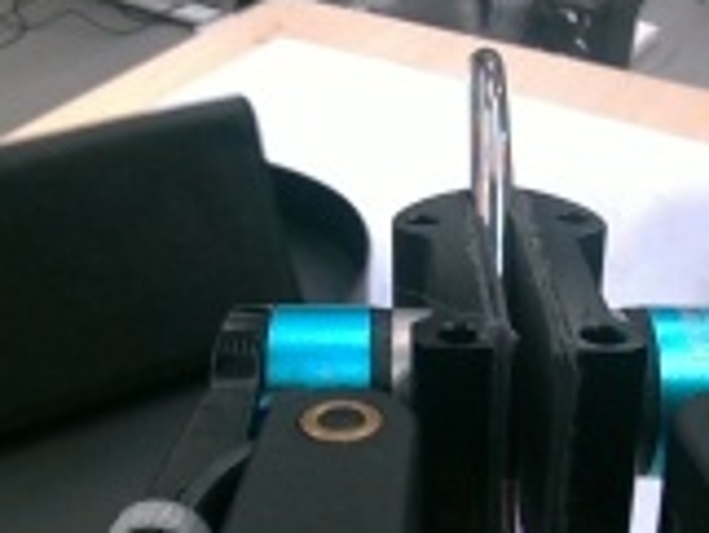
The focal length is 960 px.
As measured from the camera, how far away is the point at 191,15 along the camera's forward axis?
2.322m

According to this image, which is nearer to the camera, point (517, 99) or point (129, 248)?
point (129, 248)

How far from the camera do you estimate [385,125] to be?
0.541 meters

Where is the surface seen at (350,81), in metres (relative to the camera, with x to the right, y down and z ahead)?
(-0.002, -0.114, 0.589)

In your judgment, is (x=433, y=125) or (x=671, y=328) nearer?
(x=671, y=328)

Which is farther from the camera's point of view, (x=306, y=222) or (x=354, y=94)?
(x=354, y=94)

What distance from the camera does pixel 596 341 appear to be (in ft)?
0.273

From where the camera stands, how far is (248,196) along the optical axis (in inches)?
14.55

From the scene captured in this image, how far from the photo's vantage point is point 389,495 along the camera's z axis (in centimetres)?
6.6

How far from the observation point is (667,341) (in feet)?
0.281

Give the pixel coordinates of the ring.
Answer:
[491, 156]

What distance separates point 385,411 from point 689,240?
1.322ft

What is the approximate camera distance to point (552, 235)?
0.100m

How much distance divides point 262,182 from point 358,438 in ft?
1.001

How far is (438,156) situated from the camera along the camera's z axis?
20.18 inches

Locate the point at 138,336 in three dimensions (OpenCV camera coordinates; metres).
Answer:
(-0.078, 0.026, 0.354)

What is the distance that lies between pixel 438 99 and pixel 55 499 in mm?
339

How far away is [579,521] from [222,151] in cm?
29.5
